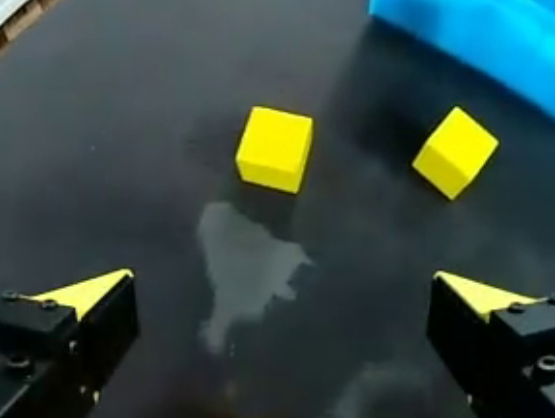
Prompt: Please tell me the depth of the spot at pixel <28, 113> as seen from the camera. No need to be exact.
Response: 24 centimetres

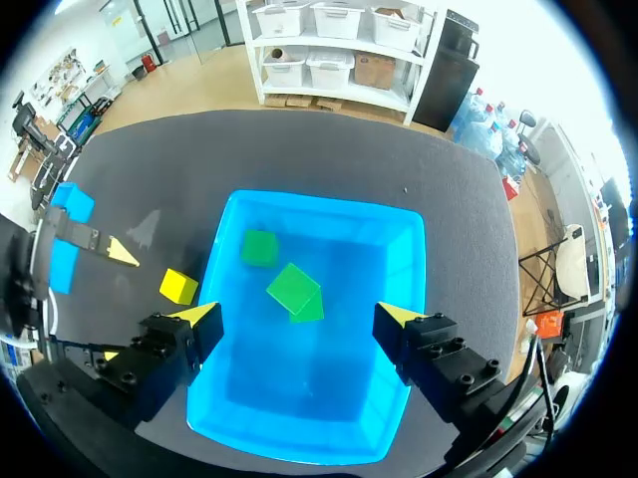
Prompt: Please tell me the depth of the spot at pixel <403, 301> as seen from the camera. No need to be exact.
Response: 16 centimetres

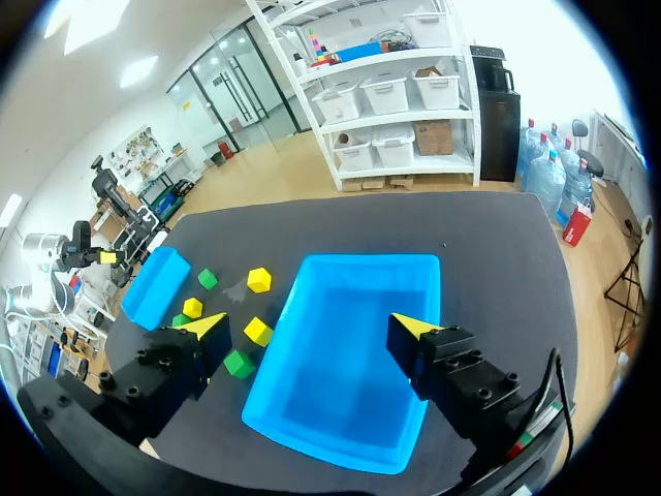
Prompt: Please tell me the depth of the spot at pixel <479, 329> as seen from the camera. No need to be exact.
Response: 20 centimetres

